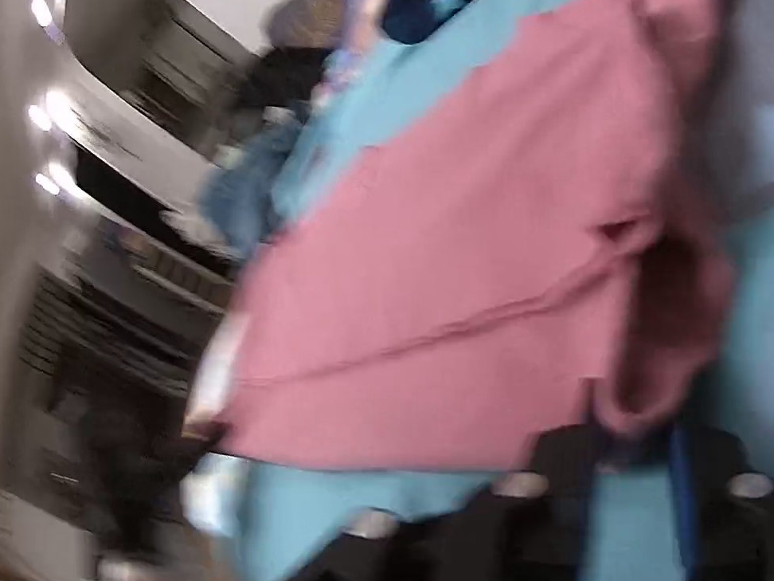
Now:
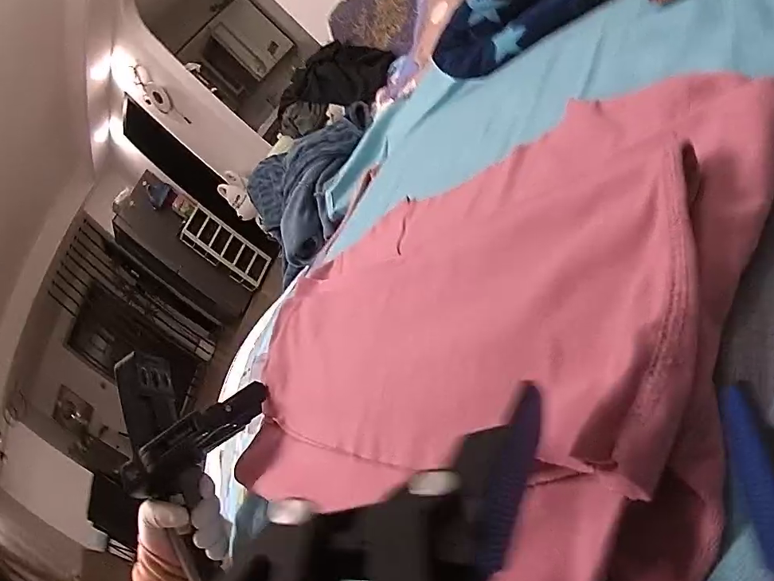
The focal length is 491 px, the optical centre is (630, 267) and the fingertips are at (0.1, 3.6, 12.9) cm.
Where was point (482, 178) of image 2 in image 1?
[441, 103]
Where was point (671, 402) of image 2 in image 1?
[664, 178]
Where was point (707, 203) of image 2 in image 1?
[661, 40]
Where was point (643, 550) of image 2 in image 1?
[656, 324]
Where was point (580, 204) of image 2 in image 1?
[544, 83]
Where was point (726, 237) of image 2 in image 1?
[683, 59]
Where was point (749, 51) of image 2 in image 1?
out of view
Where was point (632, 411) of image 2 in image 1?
[628, 199]
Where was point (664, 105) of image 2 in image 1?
out of view
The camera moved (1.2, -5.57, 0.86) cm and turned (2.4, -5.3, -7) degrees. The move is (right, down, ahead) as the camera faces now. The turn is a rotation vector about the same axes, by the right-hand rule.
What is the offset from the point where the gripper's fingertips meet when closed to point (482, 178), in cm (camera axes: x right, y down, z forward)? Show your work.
Same point in image 1: (441, 103)
Lens distortion: too large to triangulate
Depth ≈ 32.5 cm
Right of the camera ≈ -10.2 cm
Down from the camera ≈ -6.1 cm
From the fingertips = (right, down, depth) - fingertips = (-10.2, -6.1, 32.5) - (0.1, 3.6, 12.9) = (-10.3, -9.7, 19.6) cm
Would the fingertips close on that exact spot? no
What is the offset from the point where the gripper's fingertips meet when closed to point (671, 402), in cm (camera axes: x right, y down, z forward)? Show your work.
Same point in image 1: (664, 178)
Lens distortion: small
Corrected for the turn = (664, 178) rotated by (-2.4, 5.3, 7) degrees = (719, 206)
Disparity in y = 206 - 402 = -196 px
Pixels from centre = 206 - 267 = -61 px
Depth = (focal length · move down - pixels from centre · move ahead) / disparity = (491 · (-5.57) - (-61) · 0.86) / (-196) = (-2734.87 - (-52.46)) / (-196) = -2682.41 / (-196) = 13.7 cm
Right of the camera = (x - centre x) · depth / focal length = (671 - 630) · 13.7 / 491 = 1.1 cm
Down from the camera = (y - centre y) · depth / focal length = (402 - 267) · 13.7 / 491 = 3.8 cm
From the fingertips = (right, down, depth) - fingertips = (1.1, 3.8, 13.7) - (0.1, 3.6, 12.9) = (1.0, 0.2, 0.8) cm
Would the fingertips close on that exact spot? maybe
